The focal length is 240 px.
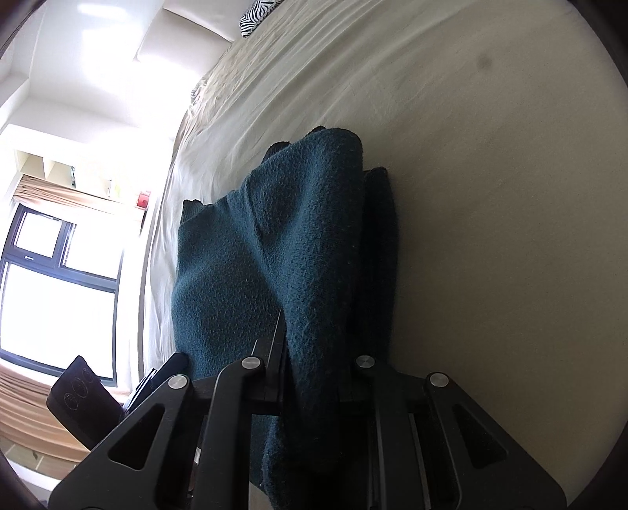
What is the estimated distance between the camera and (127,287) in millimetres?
1867

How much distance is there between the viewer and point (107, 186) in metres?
1.732

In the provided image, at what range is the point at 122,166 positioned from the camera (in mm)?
1582

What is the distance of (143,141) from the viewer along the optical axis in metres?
1.670

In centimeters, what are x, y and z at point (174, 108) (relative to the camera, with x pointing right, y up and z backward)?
(-113.5, 119.9, -155.2)

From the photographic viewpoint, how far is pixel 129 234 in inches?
79.07

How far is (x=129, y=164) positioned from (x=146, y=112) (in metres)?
0.494

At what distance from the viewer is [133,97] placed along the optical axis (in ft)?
4.325

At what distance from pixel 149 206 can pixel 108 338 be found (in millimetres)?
1343

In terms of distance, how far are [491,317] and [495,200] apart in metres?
0.065

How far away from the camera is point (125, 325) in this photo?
1744 millimetres

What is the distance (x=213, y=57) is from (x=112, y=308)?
230.5 cm

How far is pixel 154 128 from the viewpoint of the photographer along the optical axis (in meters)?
1.695

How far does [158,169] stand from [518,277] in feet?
7.717

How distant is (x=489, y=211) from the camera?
109mm

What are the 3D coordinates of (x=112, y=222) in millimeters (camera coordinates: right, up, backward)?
(-1971, 286, -1825)

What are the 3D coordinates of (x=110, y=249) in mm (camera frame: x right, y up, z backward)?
(-2038, 17, -1870)
